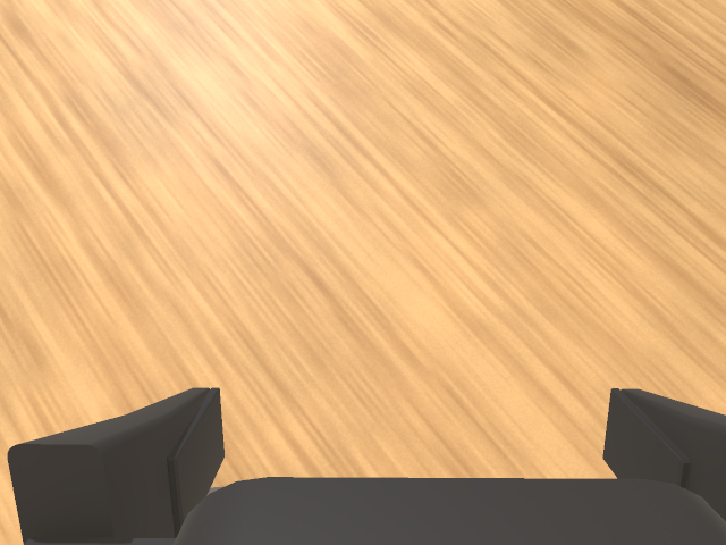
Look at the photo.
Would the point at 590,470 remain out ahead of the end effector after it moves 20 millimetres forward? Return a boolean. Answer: True
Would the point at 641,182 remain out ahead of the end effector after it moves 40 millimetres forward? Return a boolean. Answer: True
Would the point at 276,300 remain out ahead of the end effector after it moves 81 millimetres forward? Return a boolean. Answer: False
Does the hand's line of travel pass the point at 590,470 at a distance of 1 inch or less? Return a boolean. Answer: False
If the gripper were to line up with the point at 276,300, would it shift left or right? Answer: Left
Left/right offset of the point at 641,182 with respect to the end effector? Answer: Right 9.4 centimetres
